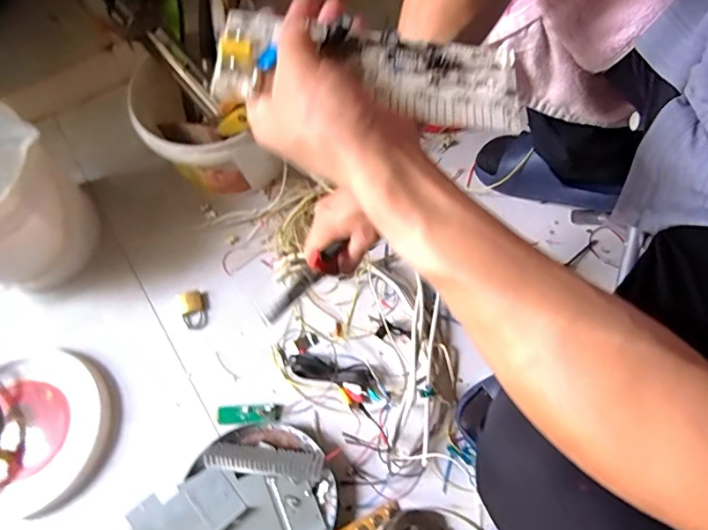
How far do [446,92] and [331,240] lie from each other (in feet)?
0.748

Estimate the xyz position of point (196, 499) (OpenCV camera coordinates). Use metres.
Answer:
(-0.198, 0.298, 0.656)

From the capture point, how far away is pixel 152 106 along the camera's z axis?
2.630ft

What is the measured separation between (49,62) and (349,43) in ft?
2.608

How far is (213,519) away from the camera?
2.119 feet

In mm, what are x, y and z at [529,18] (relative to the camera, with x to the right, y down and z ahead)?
(192, -270, 531)

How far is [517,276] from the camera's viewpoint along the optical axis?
0.241 meters

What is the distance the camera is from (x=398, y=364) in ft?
2.399

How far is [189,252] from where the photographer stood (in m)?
0.821

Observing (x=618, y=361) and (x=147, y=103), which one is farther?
(x=147, y=103)

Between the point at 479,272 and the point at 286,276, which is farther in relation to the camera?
the point at 286,276

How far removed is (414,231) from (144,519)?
58.6 centimetres

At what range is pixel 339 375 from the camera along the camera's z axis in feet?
2.345

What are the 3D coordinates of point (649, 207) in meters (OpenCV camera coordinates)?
(0.267, -0.052, 0.430)

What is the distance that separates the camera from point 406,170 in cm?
27.2

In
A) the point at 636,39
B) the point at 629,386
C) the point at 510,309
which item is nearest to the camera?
the point at 629,386

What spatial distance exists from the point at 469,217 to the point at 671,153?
263 mm

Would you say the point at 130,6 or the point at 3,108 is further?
the point at 130,6

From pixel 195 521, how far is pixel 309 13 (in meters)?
0.603

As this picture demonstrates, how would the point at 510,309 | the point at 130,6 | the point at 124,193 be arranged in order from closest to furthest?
the point at 510,309
the point at 130,6
the point at 124,193

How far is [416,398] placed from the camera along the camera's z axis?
0.682 m

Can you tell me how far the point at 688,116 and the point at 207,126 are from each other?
0.623 meters

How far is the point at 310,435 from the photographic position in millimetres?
700
